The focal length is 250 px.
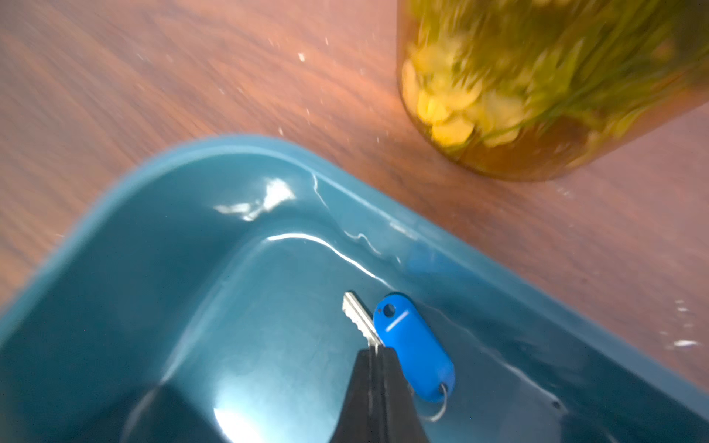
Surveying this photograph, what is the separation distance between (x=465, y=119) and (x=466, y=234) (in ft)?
0.190

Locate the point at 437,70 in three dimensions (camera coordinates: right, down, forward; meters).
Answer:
(0.032, -0.062, 0.110)

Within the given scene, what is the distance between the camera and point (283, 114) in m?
0.164

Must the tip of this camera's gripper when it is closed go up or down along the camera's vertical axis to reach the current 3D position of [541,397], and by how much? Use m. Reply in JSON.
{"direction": "down", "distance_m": 0.027}

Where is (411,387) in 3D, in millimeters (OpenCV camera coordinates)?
(22, 71, 114)

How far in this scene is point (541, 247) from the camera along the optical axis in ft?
0.455

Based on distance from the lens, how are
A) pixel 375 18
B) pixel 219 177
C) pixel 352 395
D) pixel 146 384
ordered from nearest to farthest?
pixel 352 395 → pixel 219 177 → pixel 146 384 → pixel 375 18

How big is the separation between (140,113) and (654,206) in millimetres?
323

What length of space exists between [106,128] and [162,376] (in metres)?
0.152

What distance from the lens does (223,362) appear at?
12.3 centimetres

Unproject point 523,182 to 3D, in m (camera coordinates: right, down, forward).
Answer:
(0.094, -0.021, 0.147)

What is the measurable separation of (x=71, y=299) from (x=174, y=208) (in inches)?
1.43

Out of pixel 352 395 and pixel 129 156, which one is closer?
pixel 352 395

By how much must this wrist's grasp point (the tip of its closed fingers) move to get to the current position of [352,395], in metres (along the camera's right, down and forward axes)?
(-0.004, -0.006, -0.027)

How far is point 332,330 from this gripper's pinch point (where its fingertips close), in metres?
0.035

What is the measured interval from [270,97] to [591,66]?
0.543 feet

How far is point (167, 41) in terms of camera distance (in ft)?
0.597

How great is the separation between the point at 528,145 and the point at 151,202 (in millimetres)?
152

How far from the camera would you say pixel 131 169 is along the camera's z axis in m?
0.155

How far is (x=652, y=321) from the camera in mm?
127

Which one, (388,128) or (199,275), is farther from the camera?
(388,128)

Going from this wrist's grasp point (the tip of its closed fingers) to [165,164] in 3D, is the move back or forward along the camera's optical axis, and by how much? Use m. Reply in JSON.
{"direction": "back", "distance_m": 0.018}

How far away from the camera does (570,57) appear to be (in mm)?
81

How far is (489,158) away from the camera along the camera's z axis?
12.8cm

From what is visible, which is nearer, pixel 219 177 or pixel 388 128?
pixel 219 177

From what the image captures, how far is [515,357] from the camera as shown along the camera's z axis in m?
0.116

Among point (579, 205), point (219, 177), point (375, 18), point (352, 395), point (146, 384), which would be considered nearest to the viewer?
point (352, 395)
